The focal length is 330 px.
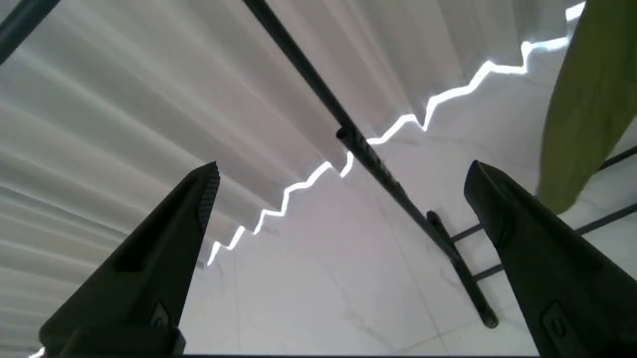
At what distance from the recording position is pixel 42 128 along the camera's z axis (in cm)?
103.6

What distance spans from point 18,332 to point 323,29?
2.285 meters

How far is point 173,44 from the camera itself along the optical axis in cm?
97.9

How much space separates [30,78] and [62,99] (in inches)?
3.55

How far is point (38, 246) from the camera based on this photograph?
54.01 inches

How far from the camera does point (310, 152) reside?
1429mm

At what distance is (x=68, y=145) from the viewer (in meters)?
1.097

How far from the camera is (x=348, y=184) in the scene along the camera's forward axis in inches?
56.76

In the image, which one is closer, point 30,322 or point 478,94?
point 478,94

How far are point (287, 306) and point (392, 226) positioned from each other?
53.2cm

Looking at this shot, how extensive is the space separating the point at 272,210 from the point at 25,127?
0.962m

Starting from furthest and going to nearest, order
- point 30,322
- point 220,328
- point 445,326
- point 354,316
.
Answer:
1. point 30,322
2. point 220,328
3. point 354,316
4. point 445,326

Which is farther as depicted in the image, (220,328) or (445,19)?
(220,328)

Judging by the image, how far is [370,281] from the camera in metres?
1.165

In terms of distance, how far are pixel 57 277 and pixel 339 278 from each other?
1379 millimetres

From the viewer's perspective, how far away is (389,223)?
1.238 m

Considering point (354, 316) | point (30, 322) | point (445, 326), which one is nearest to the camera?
point (445, 326)

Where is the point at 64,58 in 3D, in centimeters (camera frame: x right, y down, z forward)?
(-72.1, -35.6, 92.1)

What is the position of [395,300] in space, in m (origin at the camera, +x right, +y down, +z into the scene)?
(0.268, 0.399, 1.086)

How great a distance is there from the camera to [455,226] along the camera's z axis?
1.099 metres

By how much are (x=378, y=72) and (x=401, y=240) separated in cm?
63.4

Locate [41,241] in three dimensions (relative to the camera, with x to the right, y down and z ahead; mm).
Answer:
(-1155, 248, 1356)
